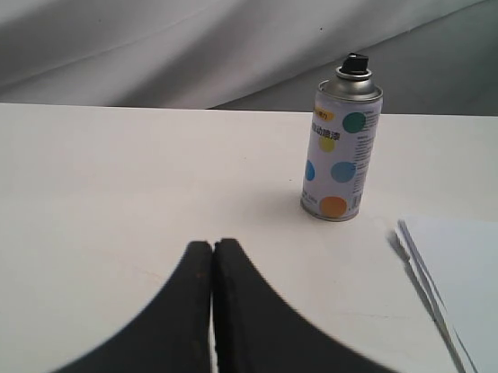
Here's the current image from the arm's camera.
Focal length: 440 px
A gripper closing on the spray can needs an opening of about 5.8 cm.
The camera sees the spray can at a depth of 39.0 cm.
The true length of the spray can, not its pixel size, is 16.2 cm.
